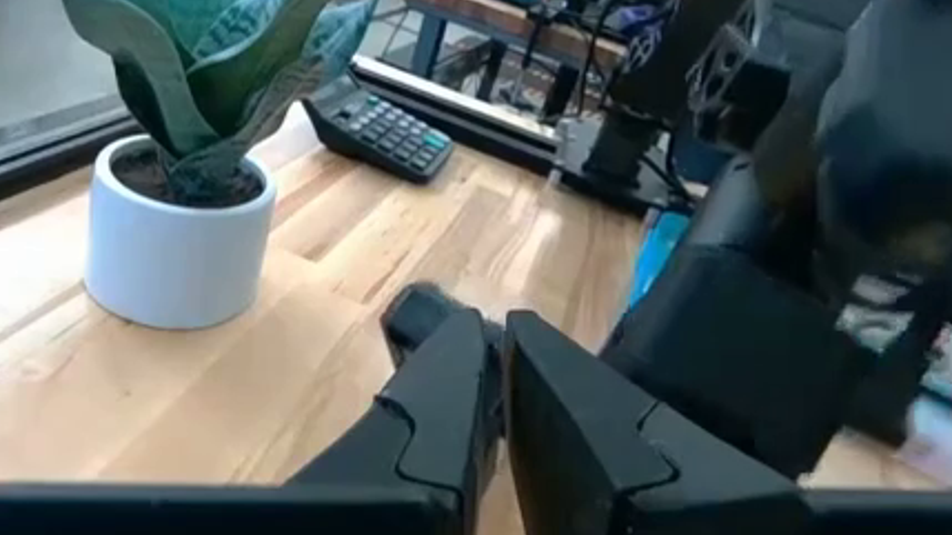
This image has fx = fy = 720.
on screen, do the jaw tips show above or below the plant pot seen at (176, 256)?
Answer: The jaw tips appear below the plant pot seen at (176, 256) in the frame.
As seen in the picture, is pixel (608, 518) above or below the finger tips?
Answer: Pixel (608, 518) appears below the finger tips in the picture.
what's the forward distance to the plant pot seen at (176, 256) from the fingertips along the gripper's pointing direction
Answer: 248 millimeters in the pointing direction.
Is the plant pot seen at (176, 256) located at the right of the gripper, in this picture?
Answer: No
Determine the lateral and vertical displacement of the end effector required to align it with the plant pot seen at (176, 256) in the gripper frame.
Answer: It's 148 millimeters left and 89 millimeters down.
